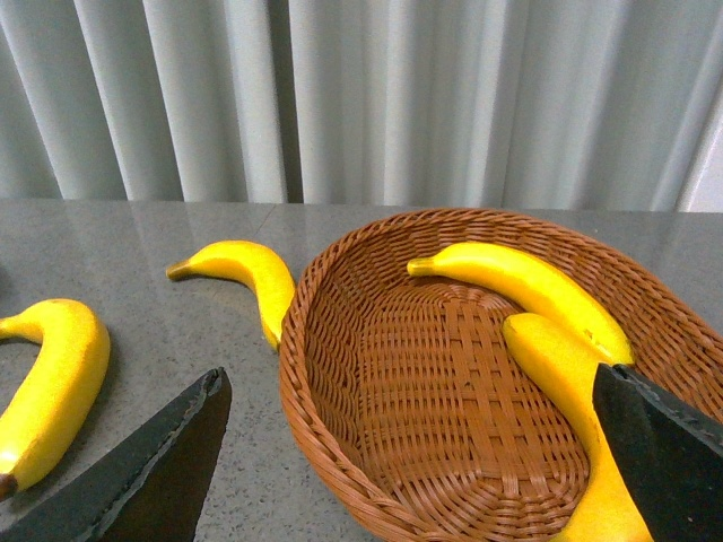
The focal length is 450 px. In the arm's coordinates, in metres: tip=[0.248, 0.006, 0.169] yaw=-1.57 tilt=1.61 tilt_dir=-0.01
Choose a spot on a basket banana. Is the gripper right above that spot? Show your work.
Basket banana: at (558, 372)
Spot straight below the gripper: below the picture
Gap right in the picture ≈ 0.108 m
Gap up in the picture ≈ 0.135 m
Picture right, in the arm's axes = (cos(yaw), sin(yaw)) = (cos(-1.57), sin(-1.57)) = (0.001, -1.000)
Picture up, in the arm's axes = (-sin(yaw), cos(yaw)) = (1.000, 0.001)
Move = gap right · picture right + gap up · picture up = 0.108 · (0.001, -1.000) + 0.135 · (1.000, 0.001) = (0.135, -0.108) m
Target = tip + move = (0.248, 0.006) + (0.135, -0.108) = (0.383, -0.102) m
Length of the move = √(0.135² + (-0.108)²) = 0.173 m
Lined up (within 0.02 m)? 0.173 ≥ 0.02, so no
